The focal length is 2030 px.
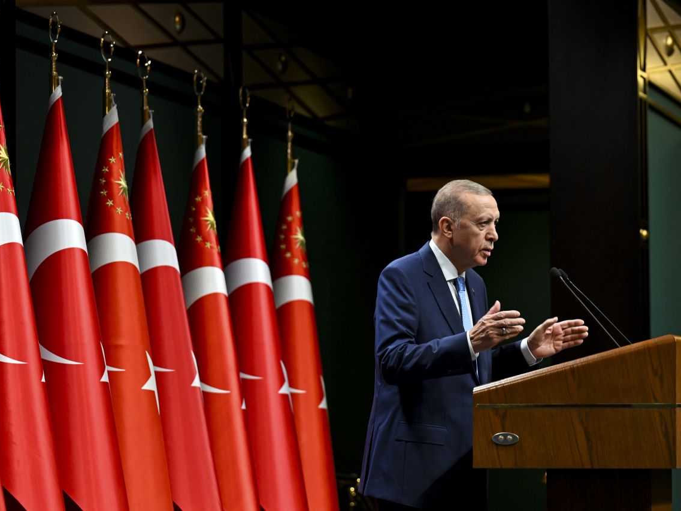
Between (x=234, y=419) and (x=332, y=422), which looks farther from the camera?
(x=332, y=422)

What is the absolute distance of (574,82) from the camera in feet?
23.6

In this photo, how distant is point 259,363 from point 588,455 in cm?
352

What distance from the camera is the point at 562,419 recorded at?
14.6 ft

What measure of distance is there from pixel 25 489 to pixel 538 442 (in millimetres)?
1699

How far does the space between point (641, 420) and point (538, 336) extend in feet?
2.79

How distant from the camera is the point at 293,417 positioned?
7.96 metres

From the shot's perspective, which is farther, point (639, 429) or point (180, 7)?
point (180, 7)

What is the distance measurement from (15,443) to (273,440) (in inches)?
89.0

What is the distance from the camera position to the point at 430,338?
532 centimetres

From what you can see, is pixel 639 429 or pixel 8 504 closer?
pixel 639 429

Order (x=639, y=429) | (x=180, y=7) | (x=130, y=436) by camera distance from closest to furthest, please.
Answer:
1. (x=639, y=429)
2. (x=130, y=436)
3. (x=180, y=7)

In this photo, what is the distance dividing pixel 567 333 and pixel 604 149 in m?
2.18

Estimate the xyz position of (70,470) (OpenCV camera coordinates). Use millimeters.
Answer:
(-785, 626, 5908)

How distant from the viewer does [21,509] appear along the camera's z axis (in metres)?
5.57

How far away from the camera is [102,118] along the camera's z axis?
7.58 m

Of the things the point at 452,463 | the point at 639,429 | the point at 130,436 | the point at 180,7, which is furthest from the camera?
the point at 180,7

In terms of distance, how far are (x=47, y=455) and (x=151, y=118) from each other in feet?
7.32

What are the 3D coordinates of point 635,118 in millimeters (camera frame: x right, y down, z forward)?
(1032, -478, 7099)

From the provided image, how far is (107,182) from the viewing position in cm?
672

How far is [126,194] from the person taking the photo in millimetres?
6807

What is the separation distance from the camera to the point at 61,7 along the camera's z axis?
7.18m

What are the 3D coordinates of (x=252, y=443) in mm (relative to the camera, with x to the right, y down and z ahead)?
(-335, 716, 7716)
